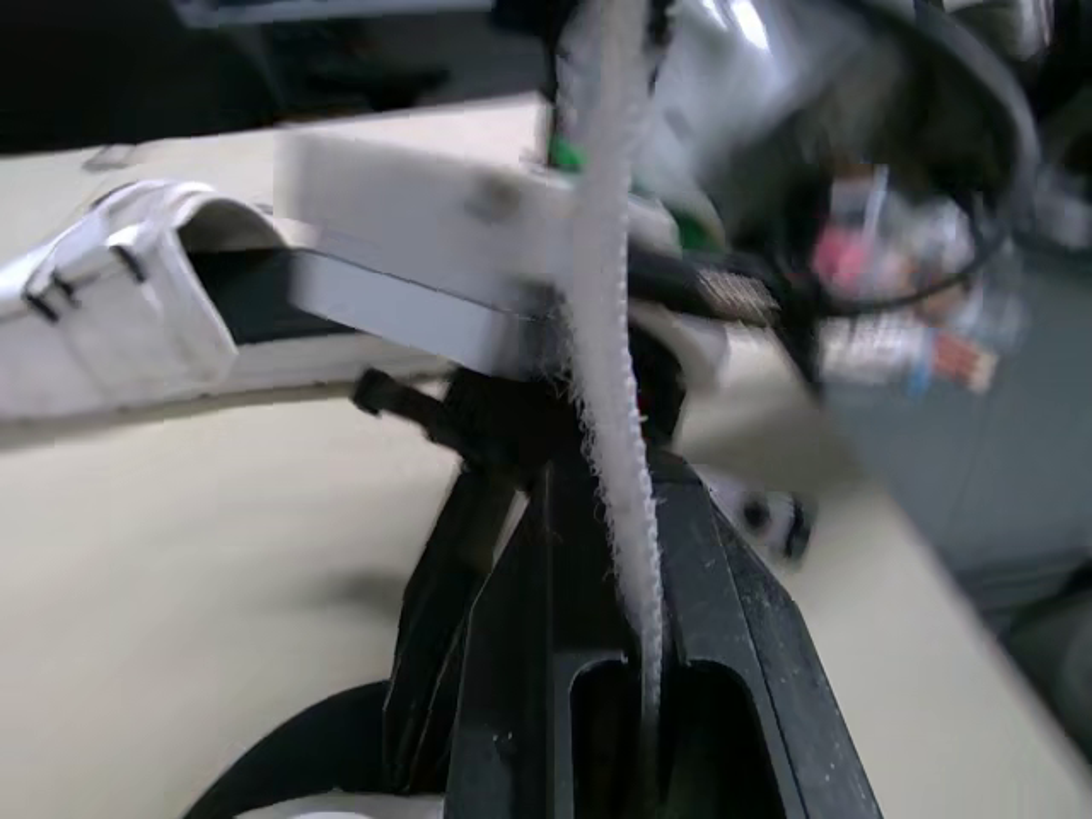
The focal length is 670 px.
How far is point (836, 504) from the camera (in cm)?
22.6
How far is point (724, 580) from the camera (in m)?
0.064
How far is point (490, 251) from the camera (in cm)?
9.6
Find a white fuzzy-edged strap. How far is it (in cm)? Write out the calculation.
Pixel: (111, 325)
Edges: (122, 188), (122, 406)
Size in the image = 406 - 188 = 218 px
Real size: about 8.9 cm
Depth = focal length * real size / size in the image = 670 * 8.9 / 218 = 27.4 cm
